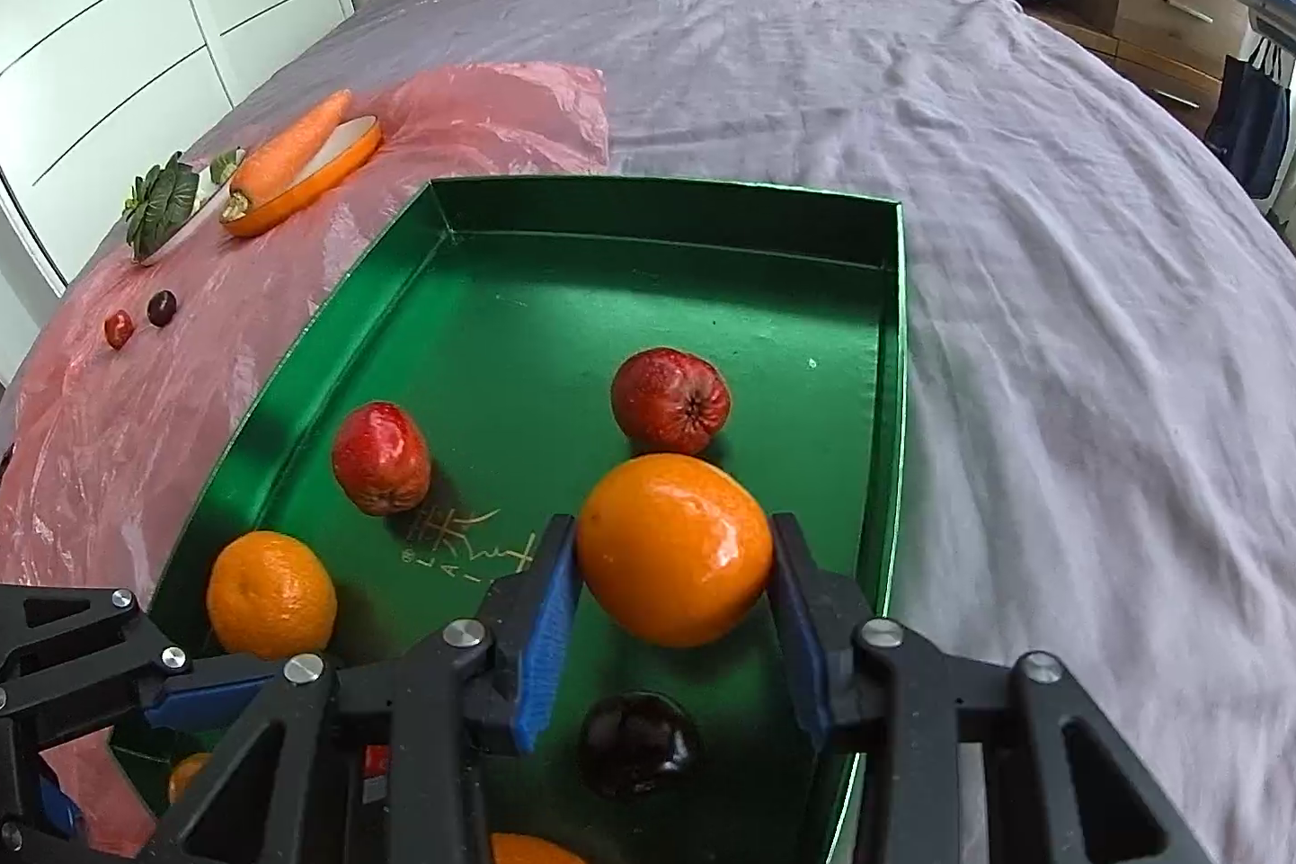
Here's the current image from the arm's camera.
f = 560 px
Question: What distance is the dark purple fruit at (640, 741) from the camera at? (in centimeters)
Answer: about 10.2 cm

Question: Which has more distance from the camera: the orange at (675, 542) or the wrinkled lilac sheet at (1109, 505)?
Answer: the wrinkled lilac sheet

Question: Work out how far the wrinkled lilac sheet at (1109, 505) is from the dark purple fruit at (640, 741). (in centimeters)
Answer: about 14.6 cm

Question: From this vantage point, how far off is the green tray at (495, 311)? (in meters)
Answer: about 0.224 m

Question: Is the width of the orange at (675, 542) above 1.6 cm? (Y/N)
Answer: Y

